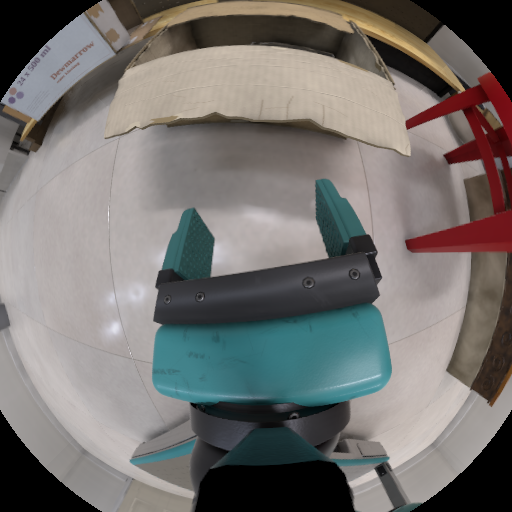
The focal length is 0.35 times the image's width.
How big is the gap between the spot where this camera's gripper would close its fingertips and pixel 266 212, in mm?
148

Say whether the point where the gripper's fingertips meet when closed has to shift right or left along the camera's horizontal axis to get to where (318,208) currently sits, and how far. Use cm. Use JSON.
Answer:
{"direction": "right", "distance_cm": 4.1}

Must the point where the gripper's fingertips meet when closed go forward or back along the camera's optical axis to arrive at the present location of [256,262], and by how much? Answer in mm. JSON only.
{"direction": "forward", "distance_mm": 148}

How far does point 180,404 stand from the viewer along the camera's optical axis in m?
0.298

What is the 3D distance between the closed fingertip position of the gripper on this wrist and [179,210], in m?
0.196

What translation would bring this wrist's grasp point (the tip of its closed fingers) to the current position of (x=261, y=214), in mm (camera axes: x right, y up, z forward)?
(7, 32, 144)

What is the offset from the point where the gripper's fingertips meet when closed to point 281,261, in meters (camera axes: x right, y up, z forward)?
(0.038, -0.041, 0.148)

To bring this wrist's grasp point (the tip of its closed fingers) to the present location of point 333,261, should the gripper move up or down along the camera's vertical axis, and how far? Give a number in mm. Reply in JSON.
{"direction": "down", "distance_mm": 34}

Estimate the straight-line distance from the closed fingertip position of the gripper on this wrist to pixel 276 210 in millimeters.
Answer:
151

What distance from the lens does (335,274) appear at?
0.061m

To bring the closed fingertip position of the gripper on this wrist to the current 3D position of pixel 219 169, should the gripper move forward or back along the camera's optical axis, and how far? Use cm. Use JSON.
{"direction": "forward", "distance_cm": 13.9}

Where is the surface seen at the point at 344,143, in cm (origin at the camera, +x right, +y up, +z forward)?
(16.5, 21.0, 26.2)

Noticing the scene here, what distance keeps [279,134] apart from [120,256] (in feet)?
1.204

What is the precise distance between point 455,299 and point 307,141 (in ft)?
1.965

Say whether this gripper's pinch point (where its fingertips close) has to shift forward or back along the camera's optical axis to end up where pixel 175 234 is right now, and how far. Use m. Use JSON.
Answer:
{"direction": "back", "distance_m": 0.020}

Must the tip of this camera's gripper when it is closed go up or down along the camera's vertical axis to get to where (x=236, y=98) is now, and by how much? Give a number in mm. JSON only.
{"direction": "up", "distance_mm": 88}

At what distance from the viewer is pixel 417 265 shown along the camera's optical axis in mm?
276

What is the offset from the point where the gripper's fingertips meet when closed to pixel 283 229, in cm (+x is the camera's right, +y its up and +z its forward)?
(4.1, 0.9, 14.5)

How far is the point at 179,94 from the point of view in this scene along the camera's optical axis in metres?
0.101

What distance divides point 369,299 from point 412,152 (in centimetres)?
46.8
